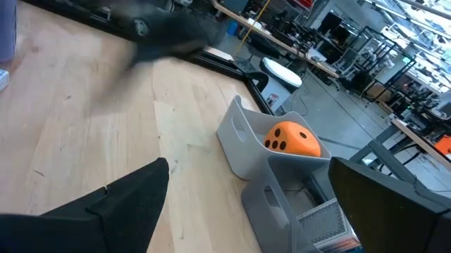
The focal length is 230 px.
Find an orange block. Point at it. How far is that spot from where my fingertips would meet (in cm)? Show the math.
Where the fingertips would meet: at (248, 166), depth ≈ 10.9 cm
Orange block: at (290, 139), depth ≈ 40.6 cm
Forward = object depth − fingertip depth = 40.6 − 10.9 = 29.7 cm
Right of the fingertips ≈ 10.4 cm
Down from the fingertips ≈ 0.3 cm
Distance = √(forward² + right² + down²) = √(29.7² + 10.4² + 0.3²) = 31.5 cm
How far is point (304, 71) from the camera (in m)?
3.056
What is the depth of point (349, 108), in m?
4.939
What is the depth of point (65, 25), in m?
0.440
